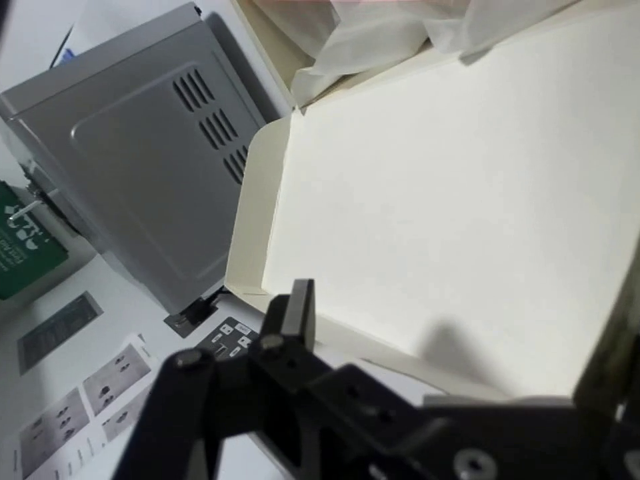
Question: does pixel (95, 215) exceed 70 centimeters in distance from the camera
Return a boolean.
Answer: False

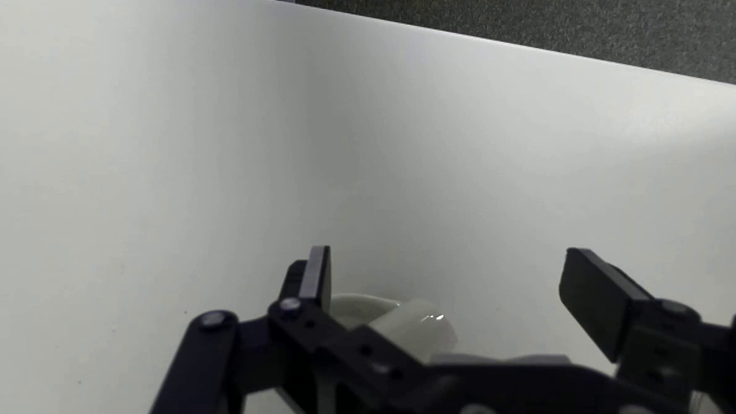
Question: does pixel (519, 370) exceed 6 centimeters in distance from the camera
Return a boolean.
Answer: True

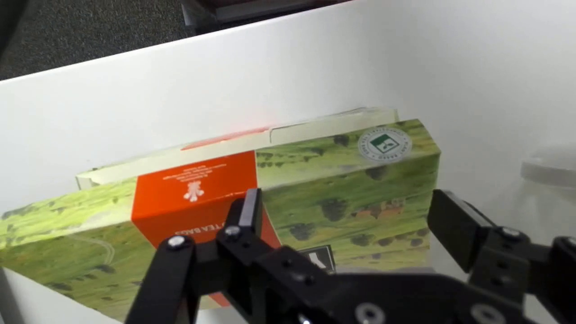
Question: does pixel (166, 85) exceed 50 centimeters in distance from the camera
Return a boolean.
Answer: False

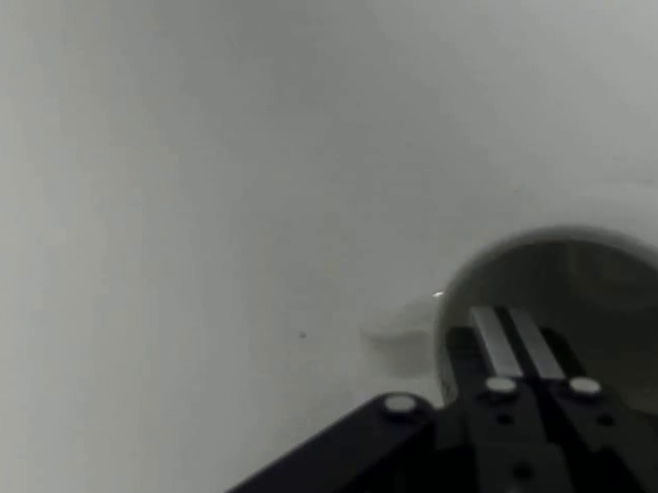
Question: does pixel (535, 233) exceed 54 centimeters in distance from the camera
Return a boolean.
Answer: False

